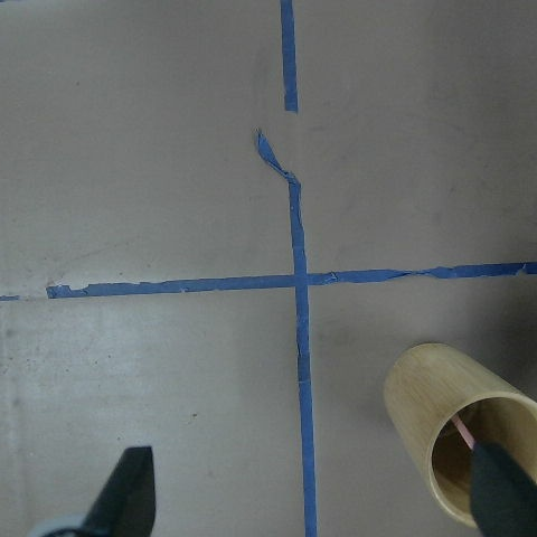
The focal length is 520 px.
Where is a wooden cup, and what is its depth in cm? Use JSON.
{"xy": [436, 383], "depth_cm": 33.9}
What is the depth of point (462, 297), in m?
0.417
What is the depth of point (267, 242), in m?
0.417
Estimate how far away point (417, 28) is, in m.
0.399
